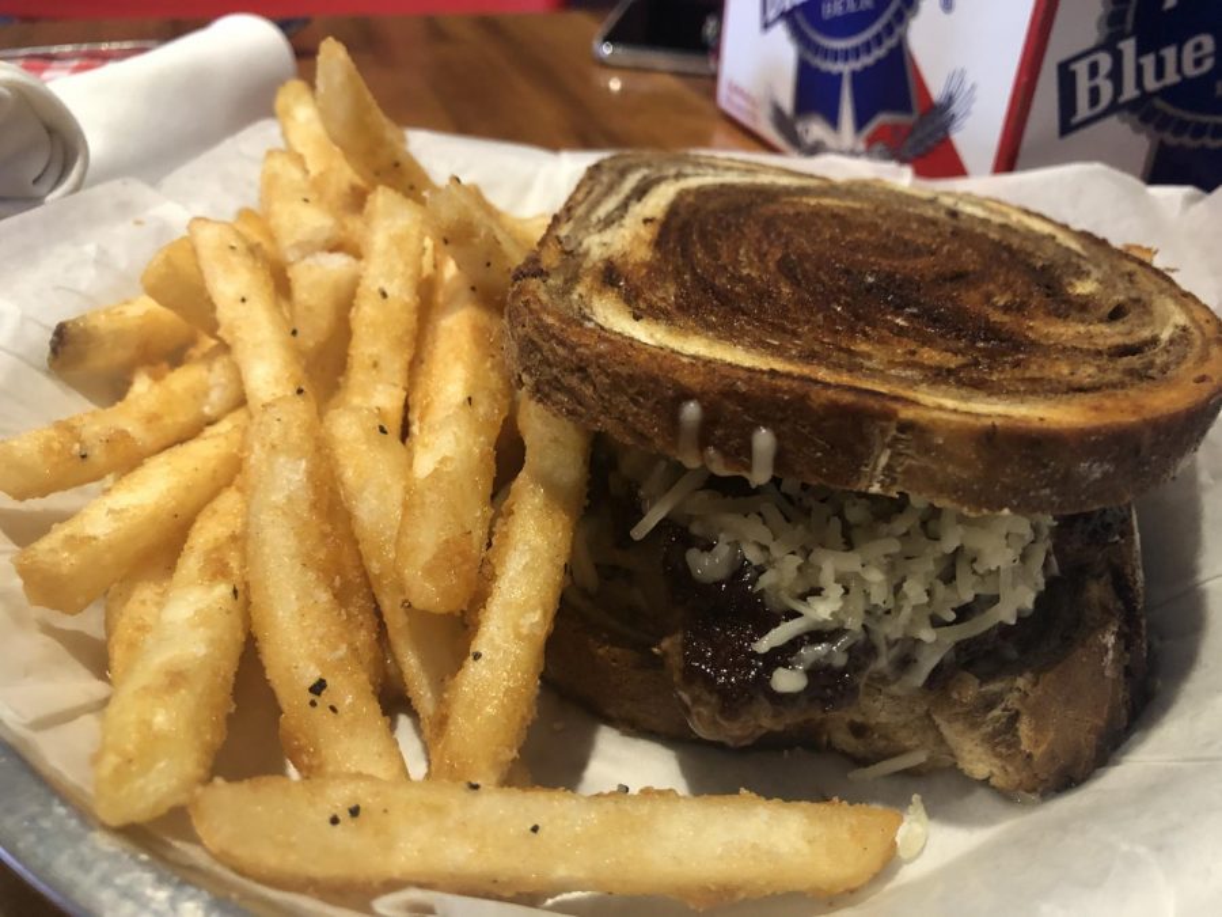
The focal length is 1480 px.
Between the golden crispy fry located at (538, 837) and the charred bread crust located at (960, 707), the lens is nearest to the golden crispy fry.
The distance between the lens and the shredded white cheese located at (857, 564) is 225mm.
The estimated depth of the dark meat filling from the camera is 226mm.
